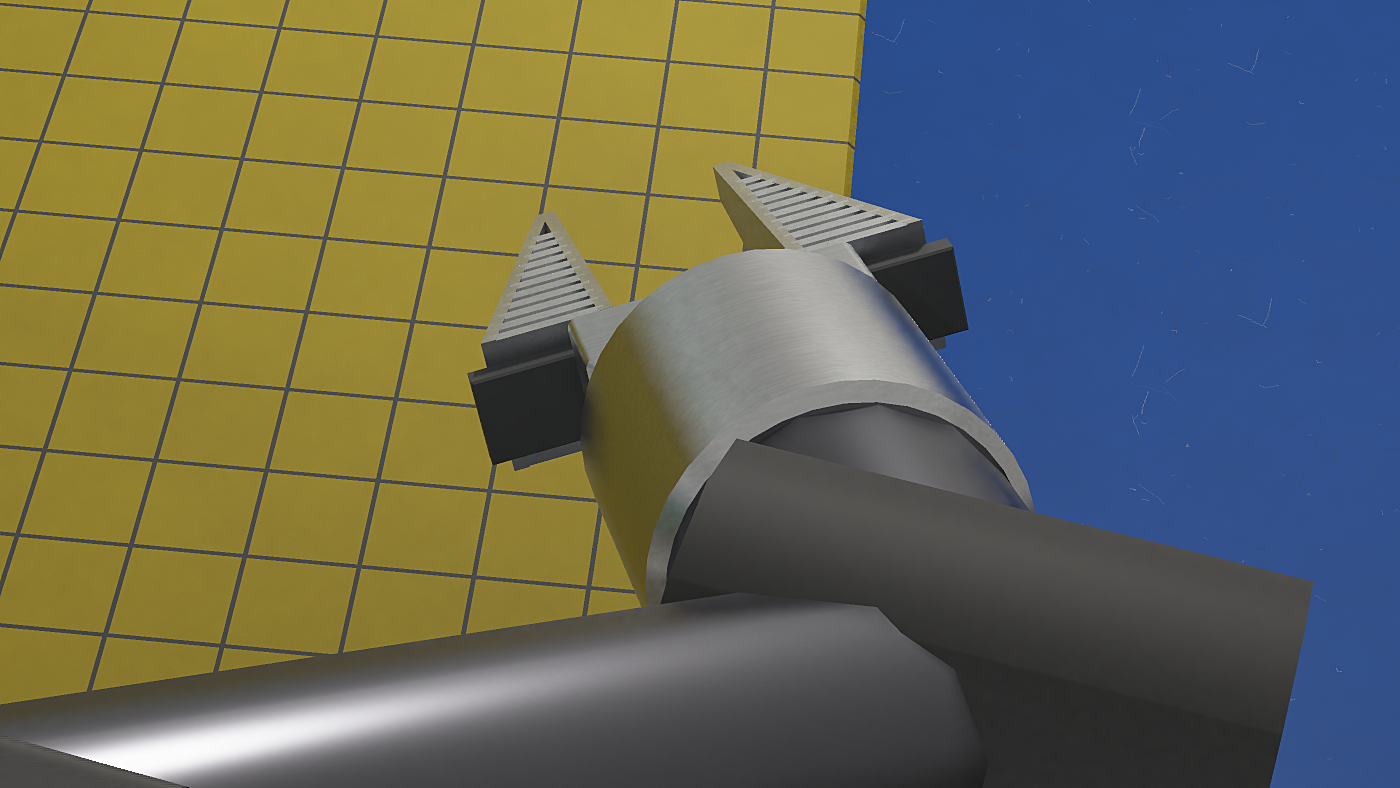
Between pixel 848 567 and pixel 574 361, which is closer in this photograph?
pixel 848 567

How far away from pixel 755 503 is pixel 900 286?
0.185m

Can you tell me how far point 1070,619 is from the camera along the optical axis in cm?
45.1

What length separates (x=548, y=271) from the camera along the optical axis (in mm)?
674

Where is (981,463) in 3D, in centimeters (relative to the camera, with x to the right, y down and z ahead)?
(4.8, 1.2, 52.7)

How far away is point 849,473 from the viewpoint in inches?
18.82

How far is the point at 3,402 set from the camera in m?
0.787

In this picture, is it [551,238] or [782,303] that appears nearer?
[782,303]

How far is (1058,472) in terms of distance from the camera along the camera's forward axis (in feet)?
5.739

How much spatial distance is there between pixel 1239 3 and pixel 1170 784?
1.662 meters

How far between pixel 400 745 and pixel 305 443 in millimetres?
403

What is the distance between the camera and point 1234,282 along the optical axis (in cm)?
186.1

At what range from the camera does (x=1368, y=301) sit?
1.853 metres

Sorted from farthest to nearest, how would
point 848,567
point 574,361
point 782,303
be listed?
point 574,361 → point 782,303 → point 848,567

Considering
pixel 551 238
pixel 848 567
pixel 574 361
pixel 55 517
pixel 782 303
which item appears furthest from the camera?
pixel 55 517

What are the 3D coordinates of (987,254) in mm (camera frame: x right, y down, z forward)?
(175, -85, 1870)

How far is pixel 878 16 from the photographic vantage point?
202.1cm

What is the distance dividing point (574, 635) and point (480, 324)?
15.53 inches

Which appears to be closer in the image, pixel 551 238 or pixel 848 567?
pixel 848 567

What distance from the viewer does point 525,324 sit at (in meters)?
0.641

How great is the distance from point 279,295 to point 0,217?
0.083 meters

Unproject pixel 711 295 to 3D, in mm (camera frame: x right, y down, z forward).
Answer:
(2, -19, 579)

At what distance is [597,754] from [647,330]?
193 mm
